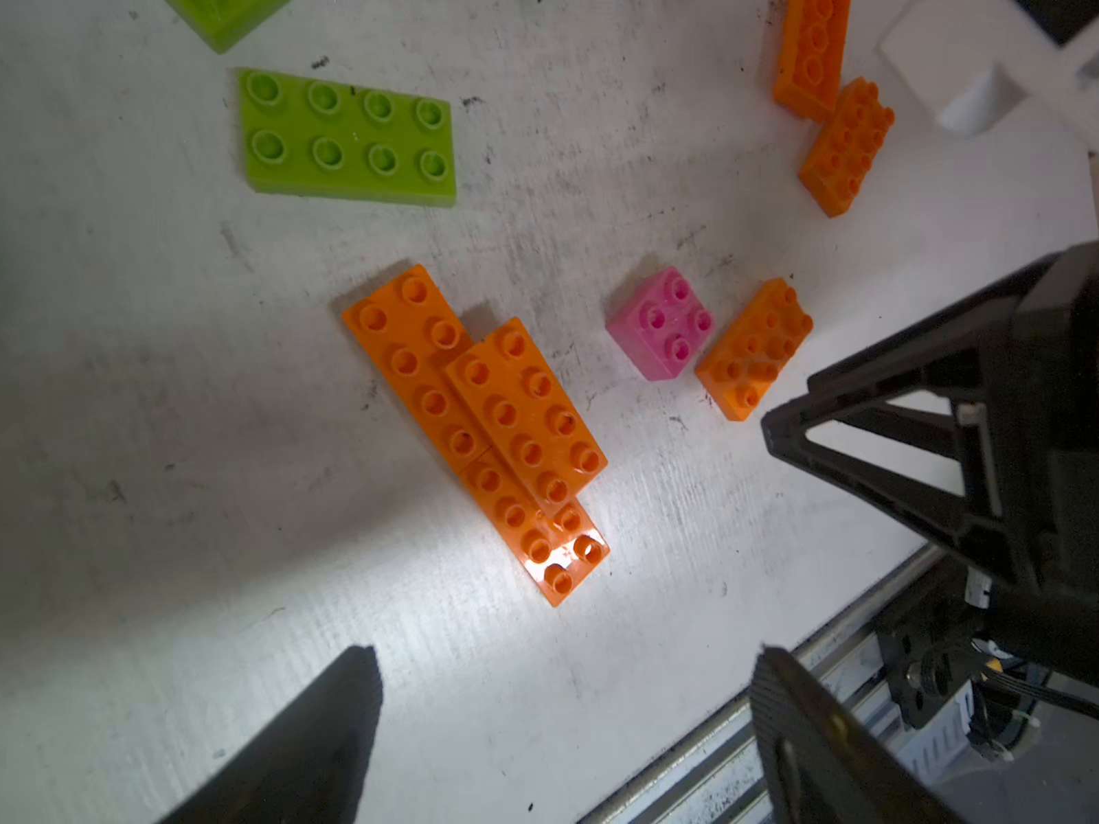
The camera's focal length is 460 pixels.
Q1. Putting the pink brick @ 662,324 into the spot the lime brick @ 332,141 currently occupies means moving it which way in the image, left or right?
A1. Left.

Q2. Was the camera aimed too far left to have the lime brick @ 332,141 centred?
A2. No.

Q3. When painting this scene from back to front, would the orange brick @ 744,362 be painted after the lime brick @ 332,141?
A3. No.

